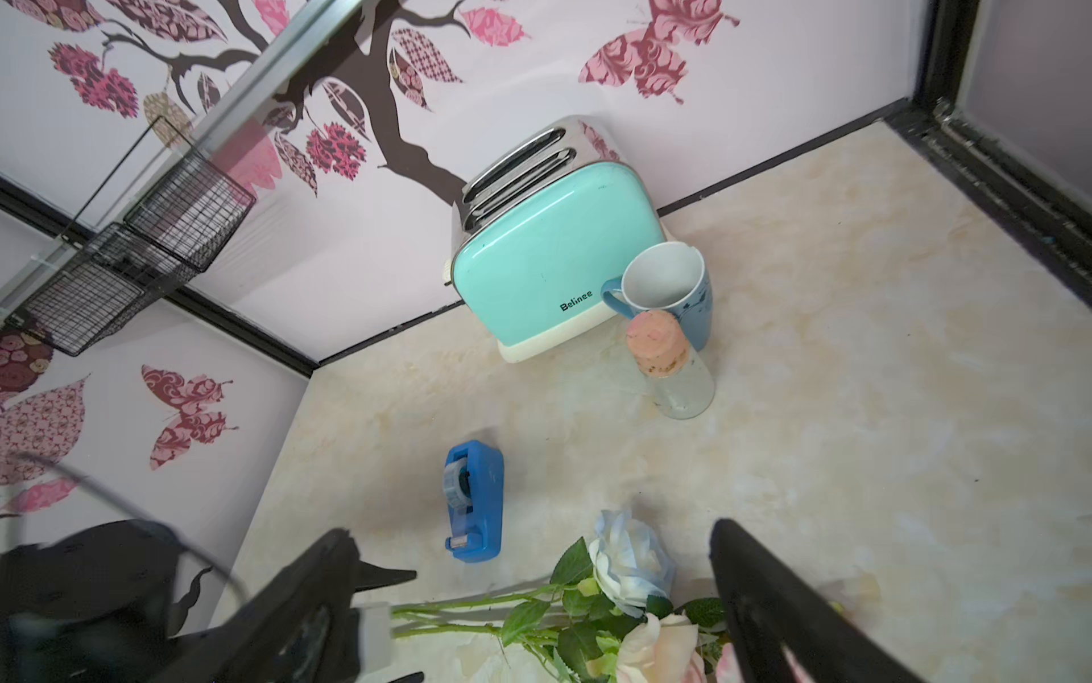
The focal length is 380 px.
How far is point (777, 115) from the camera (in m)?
0.518
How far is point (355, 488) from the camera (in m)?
0.624
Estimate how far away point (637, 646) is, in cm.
26.4
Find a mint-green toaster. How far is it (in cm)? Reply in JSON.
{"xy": [549, 260], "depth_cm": 44.5}
